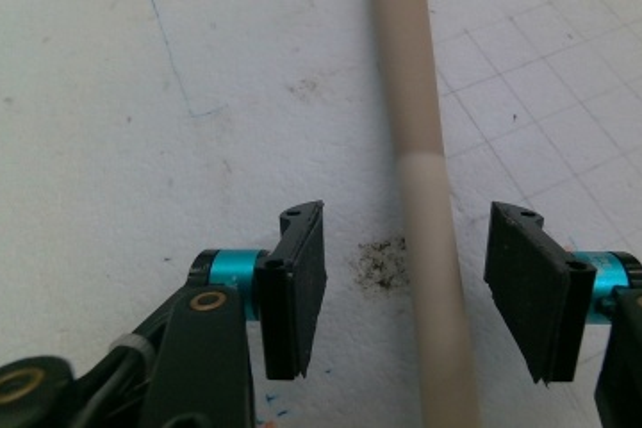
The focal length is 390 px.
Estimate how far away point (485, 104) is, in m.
0.14
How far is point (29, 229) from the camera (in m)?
0.12
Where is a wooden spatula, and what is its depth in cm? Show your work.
Location: (428, 222)
Edge pixels: (405, 216), (451, 210)
Size in the image = sqrt((451 - 405)^2 + (216 - 210)^2) = 46 px
Actual size: about 1.5 cm
Distance from the camera = focal length * actual size / size in the image = 390 * 1.5 / 46 = 12.7 cm
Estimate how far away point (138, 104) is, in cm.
14.4
